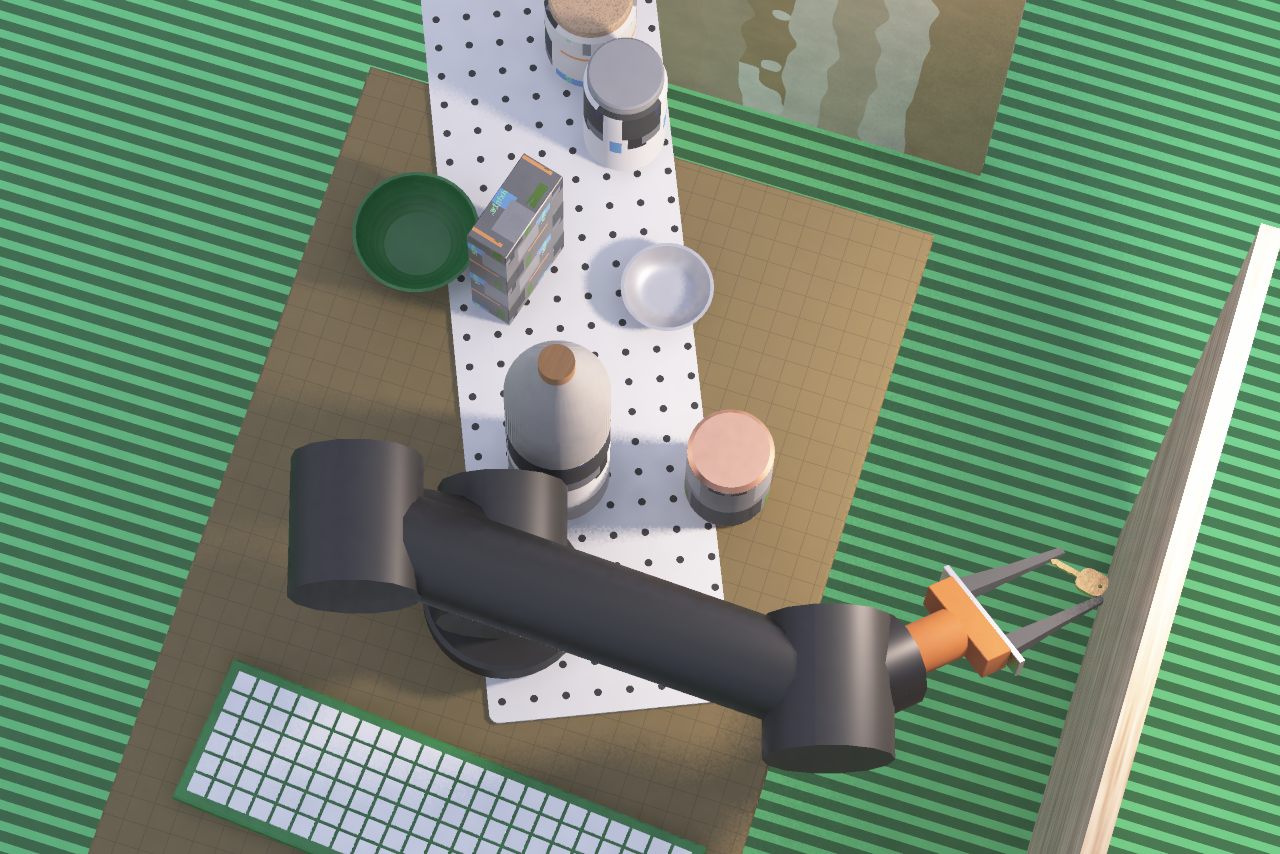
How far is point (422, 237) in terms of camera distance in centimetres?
366.2

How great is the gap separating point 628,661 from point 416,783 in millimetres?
273

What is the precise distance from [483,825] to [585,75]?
2.126 feet

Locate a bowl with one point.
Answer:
(414, 231)

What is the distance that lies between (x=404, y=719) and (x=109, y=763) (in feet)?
2.739

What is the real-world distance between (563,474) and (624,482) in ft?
0.509

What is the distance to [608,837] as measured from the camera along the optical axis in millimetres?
3496

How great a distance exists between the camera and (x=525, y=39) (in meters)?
3.722

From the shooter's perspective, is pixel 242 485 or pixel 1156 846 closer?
pixel 242 485

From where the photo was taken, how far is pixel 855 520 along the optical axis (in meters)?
4.380

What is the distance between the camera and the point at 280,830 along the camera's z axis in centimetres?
349.7

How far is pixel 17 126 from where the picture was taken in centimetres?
449.9

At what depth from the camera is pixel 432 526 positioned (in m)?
3.317

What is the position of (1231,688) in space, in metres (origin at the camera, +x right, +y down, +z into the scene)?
(0.617, 0.273, 4.331)

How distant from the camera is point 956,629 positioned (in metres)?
3.408

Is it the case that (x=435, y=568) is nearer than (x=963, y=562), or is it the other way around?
(x=435, y=568)

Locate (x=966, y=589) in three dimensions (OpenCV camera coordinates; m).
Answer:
(0.271, 0.135, 3.450)

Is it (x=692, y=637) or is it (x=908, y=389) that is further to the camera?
(x=908, y=389)
